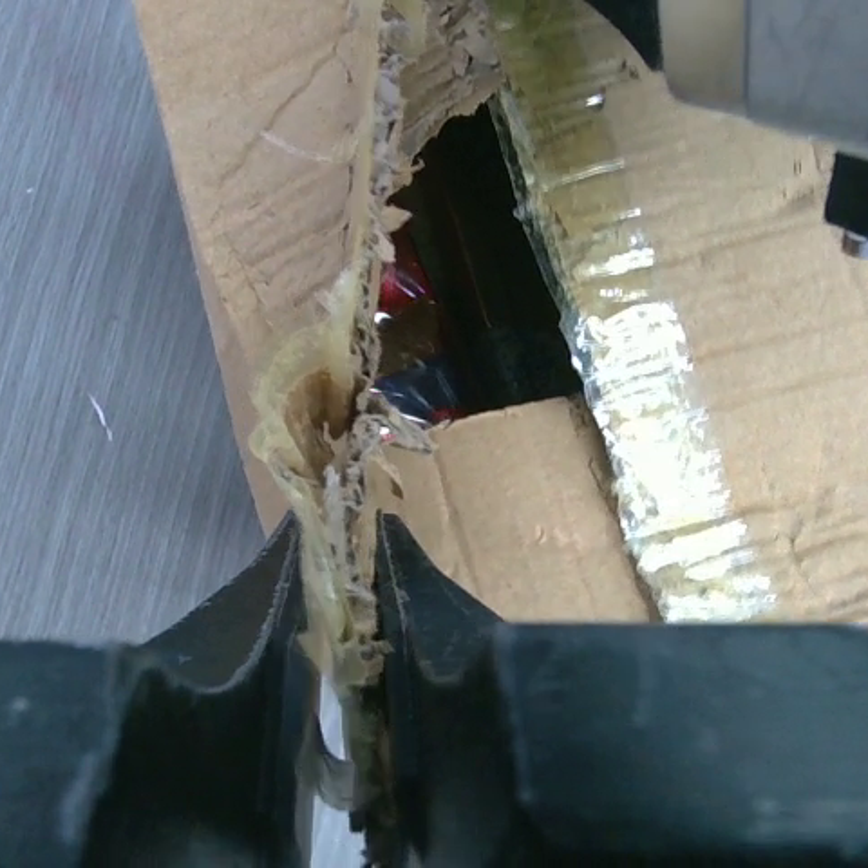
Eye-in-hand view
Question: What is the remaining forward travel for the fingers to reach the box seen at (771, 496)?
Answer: Approx. 1.0 cm.

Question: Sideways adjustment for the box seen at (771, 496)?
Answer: 9.7 cm right.

